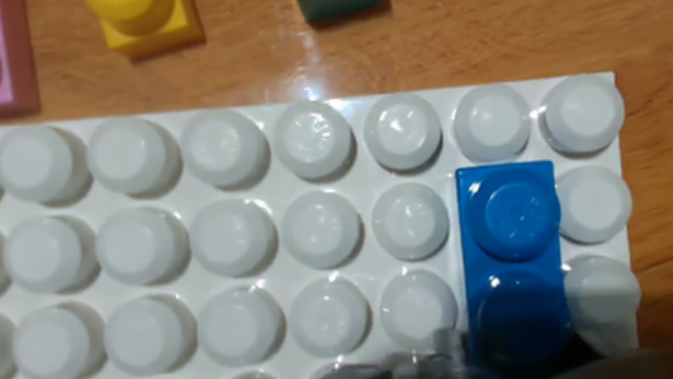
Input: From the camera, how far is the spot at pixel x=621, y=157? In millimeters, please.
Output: That's 262 millimeters.
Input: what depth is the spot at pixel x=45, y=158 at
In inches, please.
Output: The camera is 9.6 inches from the spot at pixel x=45, y=158.
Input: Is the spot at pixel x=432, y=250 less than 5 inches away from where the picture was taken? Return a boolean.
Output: false
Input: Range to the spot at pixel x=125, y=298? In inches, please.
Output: The camera is 10.0 inches from the spot at pixel x=125, y=298.
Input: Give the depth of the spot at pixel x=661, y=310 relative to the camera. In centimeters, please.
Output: I'd say 25.8 centimeters.
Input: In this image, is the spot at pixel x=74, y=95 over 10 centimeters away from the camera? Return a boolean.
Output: true
